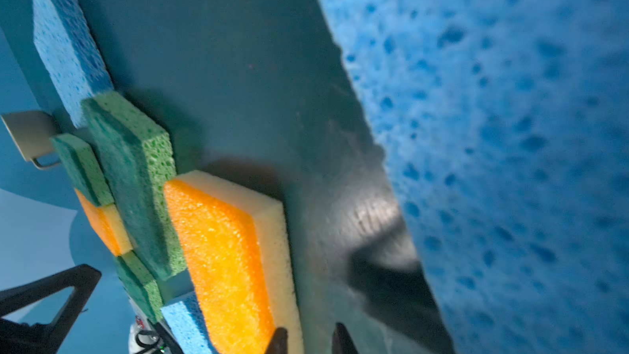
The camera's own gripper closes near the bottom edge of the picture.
Give the two-axis move, ignoring depth, that centers the gripper on the green sponge at [134, 149].
A: 9 cm left and 4 cm down
B: 9 cm right and 4 cm down
C: 9 cm left and 4 cm up
D: 9 cm right and 4 cm up
Answer: C: 9 cm left and 4 cm up
In the wrist camera image, what side-to-side and up-down translation aligns the tool tip with the yellow sponge at [229, 225]?
A: 3 cm left and 3 cm down
B: 3 cm right and 3 cm up
C: 3 cm right and 3 cm down
D: 3 cm left and 3 cm up
Answer: D: 3 cm left and 3 cm up
What forward distance along the gripper's axis separates the fingertips from the green sponge at [134, 149]?
A: 32 cm
B: 16 cm
C: 8 cm
D: 67 cm
Answer: C: 8 cm
Up-down offset from the TCP line to the blue sponge at [578, 167], per the wrist camera?
A: 7 cm down
B: 7 cm up
Answer: B: 7 cm up
How far to the left or right of where the gripper is pointing is the blue sponge at [578, 167]?
A: 5 cm right
B: 5 cm left
Answer: A: 5 cm right
fingertips to the orange sponge at [103, 217] under 20 cm?
A: No
B: Yes
Answer: A: No
